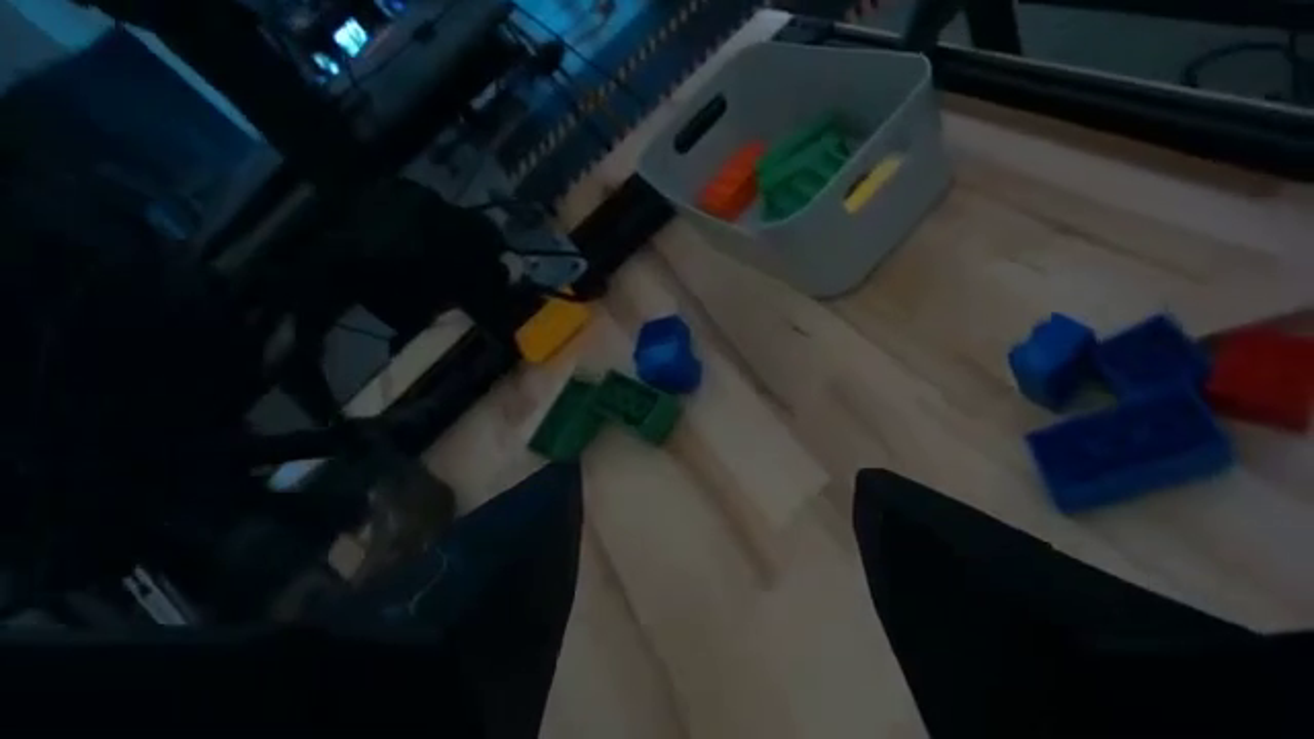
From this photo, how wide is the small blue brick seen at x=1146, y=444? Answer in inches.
1.4 inches
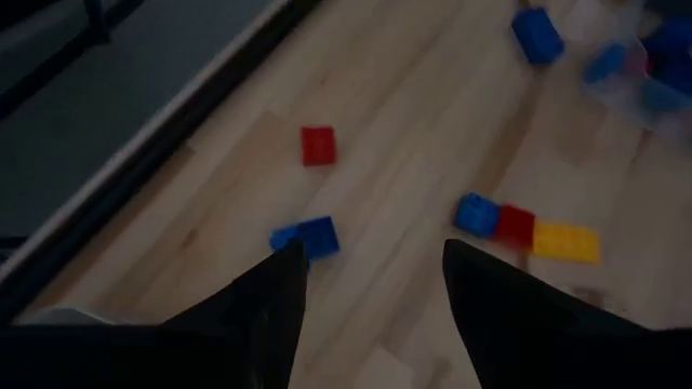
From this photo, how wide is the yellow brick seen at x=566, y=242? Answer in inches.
1.3 inches
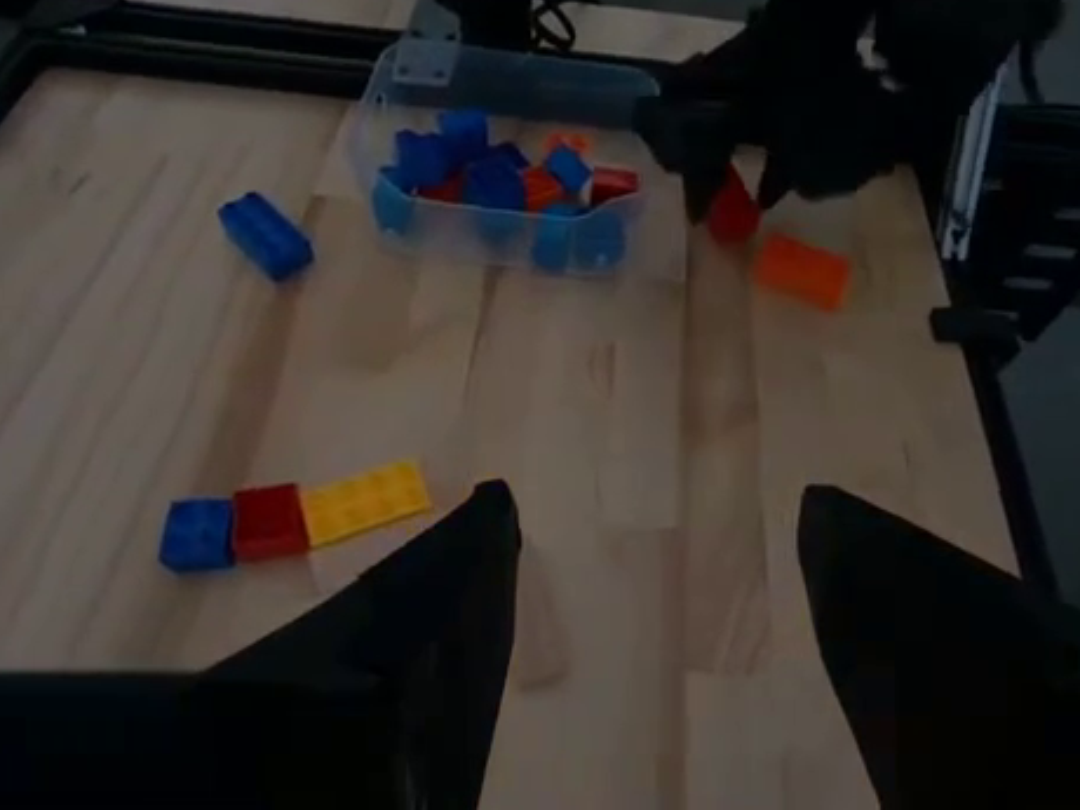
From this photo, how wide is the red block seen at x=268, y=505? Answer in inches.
1.3 inches
